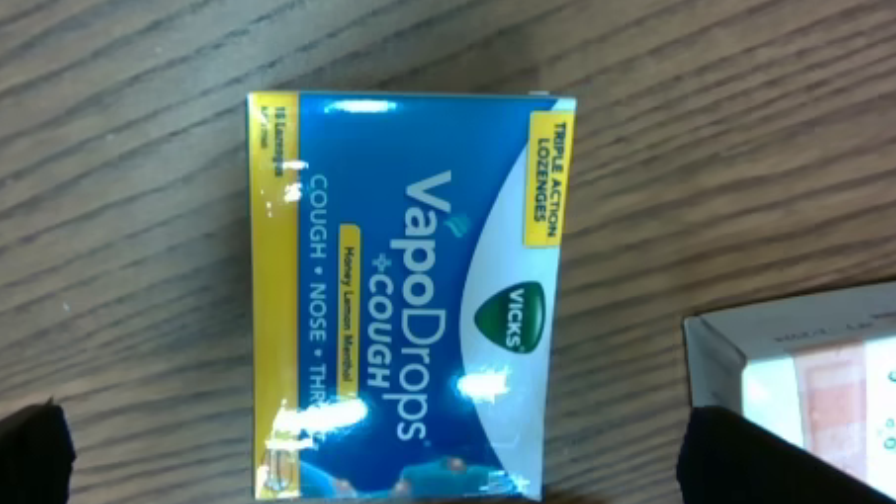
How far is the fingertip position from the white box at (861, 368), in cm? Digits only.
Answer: 14.9
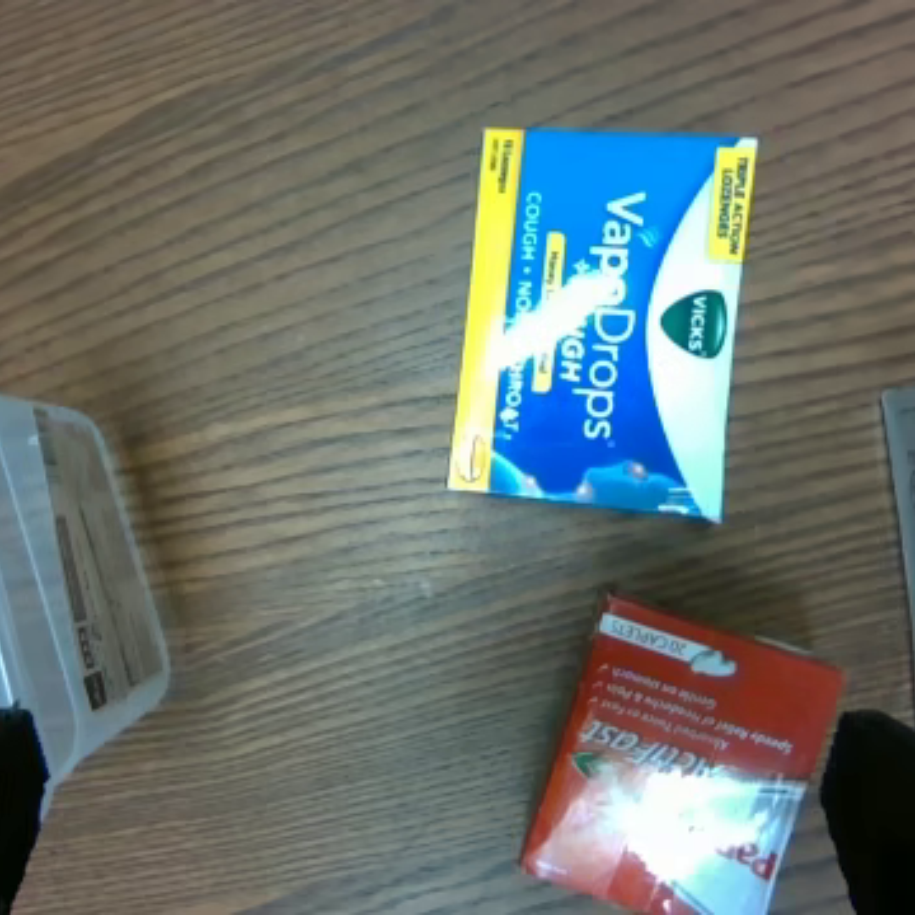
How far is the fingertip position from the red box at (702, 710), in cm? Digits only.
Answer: 16.5
